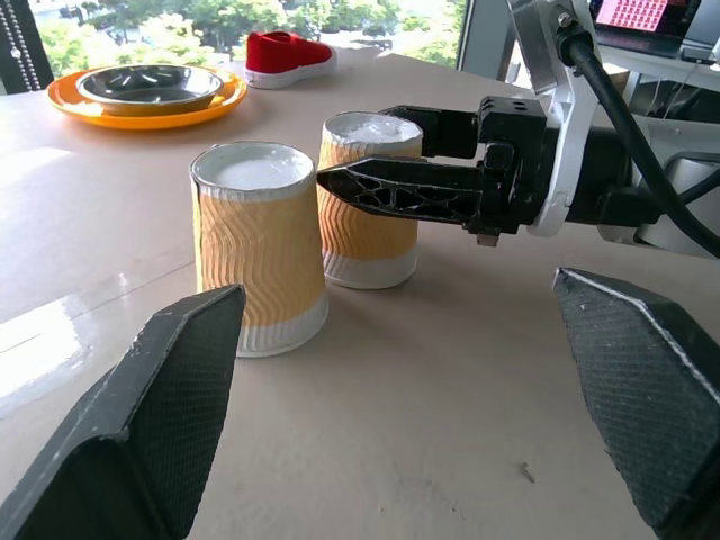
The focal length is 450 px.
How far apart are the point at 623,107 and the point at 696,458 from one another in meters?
0.13

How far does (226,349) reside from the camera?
8.9 cm

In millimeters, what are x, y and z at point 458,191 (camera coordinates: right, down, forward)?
(42, -34, 191)

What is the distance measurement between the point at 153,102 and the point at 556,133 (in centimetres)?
37.7

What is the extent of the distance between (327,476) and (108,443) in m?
0.14

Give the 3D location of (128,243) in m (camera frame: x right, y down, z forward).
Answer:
(-0.155, -0.019, 0.295)

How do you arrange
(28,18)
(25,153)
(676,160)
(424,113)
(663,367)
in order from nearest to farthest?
(663,367) → (676,160) → (424,113) → (25,153) → (28,18)

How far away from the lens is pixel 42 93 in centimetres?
54.2

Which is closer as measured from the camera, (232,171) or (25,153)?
(232,171)

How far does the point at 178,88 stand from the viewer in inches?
20.09

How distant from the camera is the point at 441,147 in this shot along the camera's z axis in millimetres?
267

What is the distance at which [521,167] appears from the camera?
19.2cm

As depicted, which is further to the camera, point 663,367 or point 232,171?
point 232,171

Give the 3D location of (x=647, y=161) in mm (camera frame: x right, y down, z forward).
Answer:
(101, -39, 156)

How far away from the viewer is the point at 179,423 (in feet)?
0.22

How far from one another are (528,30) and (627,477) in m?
0.17

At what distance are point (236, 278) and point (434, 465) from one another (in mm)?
119

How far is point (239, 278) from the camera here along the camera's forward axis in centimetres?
20.4

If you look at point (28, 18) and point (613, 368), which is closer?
point (613, 368)

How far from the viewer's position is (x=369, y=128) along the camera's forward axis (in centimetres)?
23.5

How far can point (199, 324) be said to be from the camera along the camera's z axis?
0.08 metres

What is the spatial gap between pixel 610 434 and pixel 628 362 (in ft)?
0.05

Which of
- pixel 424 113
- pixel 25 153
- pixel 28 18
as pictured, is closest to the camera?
pixel 424 113
